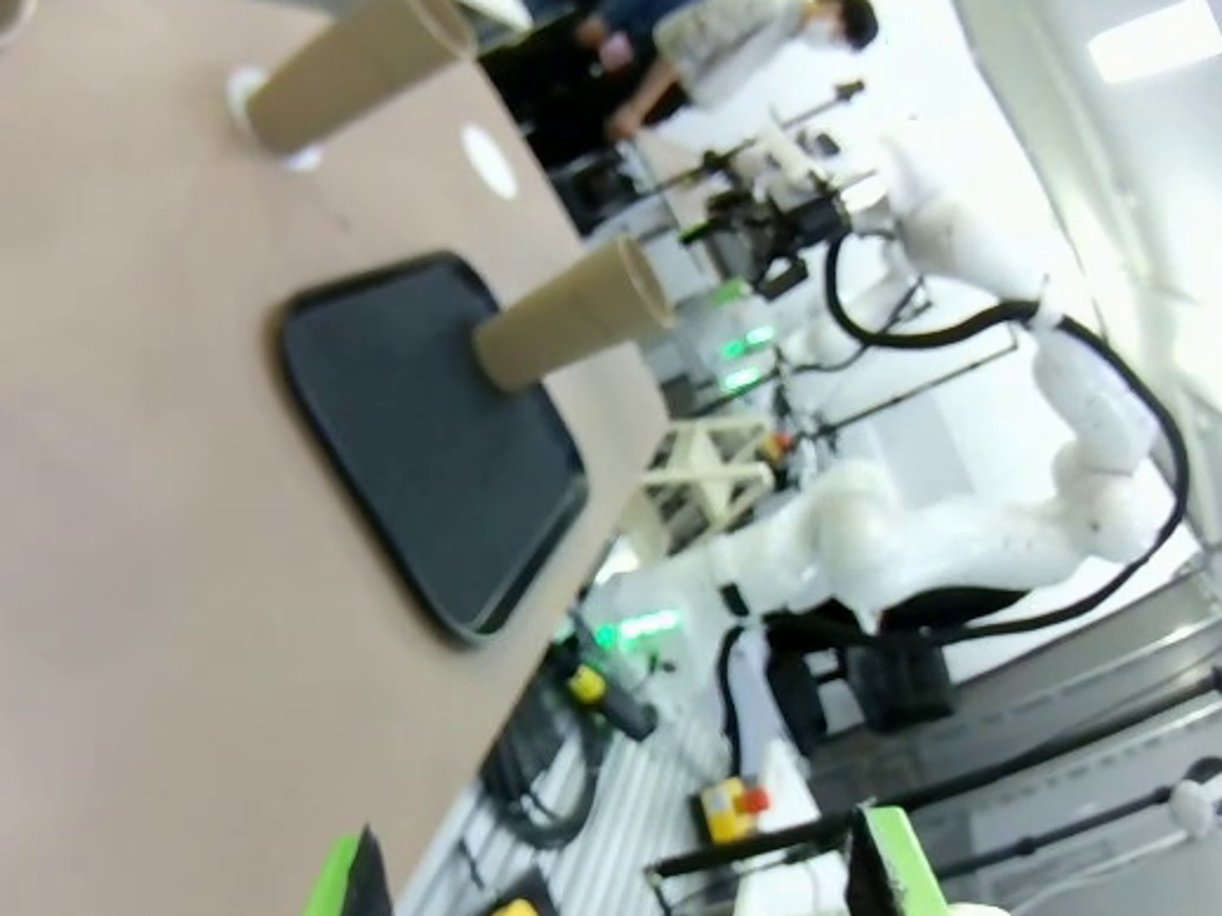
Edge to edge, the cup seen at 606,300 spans 2.7 inches.
